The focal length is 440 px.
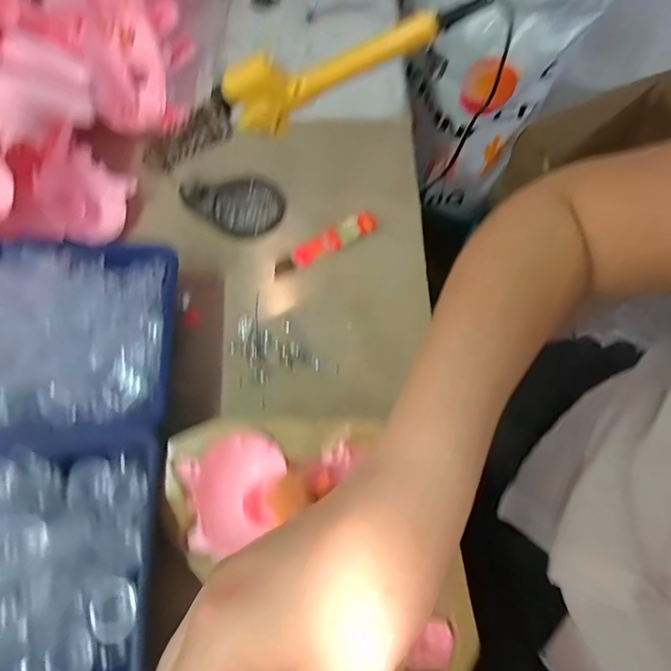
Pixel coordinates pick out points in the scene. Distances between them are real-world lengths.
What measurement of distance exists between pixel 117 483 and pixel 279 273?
0.679 feet

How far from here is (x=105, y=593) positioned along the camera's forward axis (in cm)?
25.1

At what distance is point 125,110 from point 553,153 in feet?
2.406

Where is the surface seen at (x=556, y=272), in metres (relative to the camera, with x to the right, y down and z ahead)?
(0.123, -0.035, 0.245)

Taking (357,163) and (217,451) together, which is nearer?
(217,451)

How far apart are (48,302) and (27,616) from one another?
18.8cm

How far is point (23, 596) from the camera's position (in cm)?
23.7

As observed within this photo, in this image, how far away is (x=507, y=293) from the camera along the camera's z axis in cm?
25.7

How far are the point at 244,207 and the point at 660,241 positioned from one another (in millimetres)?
325

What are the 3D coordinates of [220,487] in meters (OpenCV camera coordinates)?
(-0.073, 0.097, 0.281)

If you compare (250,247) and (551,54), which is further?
(551,54)

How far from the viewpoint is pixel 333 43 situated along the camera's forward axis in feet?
1.752

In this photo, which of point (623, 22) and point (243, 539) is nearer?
point (243, 539)

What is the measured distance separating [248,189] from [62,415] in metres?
0.256

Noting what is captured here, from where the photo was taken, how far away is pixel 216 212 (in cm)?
41.2

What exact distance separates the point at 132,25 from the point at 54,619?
49.7cm

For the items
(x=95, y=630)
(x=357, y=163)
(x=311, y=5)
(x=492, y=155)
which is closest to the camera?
(x=95, y=630)

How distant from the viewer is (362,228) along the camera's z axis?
15.83 inches

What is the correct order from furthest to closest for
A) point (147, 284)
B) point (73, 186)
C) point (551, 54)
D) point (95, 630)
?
point (551, 54) > point (73, 186) > point (147, 284) > point (95, 630)

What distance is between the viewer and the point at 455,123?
0.691 m

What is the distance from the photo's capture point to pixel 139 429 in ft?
0.967

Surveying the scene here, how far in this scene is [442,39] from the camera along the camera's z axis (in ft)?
2.099

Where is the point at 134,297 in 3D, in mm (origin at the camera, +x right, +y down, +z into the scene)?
(-149, -28, 327)
